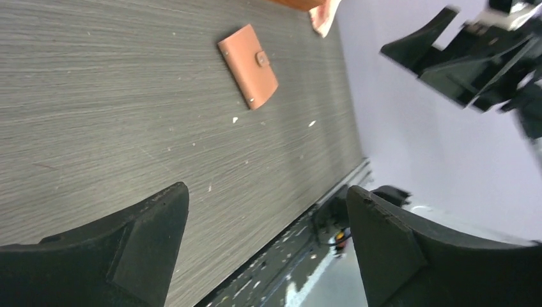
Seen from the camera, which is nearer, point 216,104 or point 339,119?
point 216,104

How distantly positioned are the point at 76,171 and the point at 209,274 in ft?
0.610

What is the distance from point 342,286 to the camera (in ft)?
2.051

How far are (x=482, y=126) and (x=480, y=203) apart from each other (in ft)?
0.673

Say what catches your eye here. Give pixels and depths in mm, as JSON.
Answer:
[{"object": "wallet", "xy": [247, 66], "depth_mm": 390}]

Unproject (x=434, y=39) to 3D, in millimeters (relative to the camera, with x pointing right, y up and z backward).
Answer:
(237, 167, -395)

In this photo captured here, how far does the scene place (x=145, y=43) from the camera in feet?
0.929

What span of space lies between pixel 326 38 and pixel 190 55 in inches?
18.02

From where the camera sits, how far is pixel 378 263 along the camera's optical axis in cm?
10.4

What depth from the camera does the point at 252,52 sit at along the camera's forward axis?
0.398 metres

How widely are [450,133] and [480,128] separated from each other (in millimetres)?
64

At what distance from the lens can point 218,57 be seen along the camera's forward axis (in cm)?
36.9

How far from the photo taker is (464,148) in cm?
70.6

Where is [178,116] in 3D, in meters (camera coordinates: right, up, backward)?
(-0.103, 0.044, -0.309)

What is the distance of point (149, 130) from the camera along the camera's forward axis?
10.99 inches

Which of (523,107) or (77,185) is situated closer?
(77,185)

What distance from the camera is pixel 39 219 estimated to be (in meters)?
0.202

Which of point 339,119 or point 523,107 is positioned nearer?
point 523,107
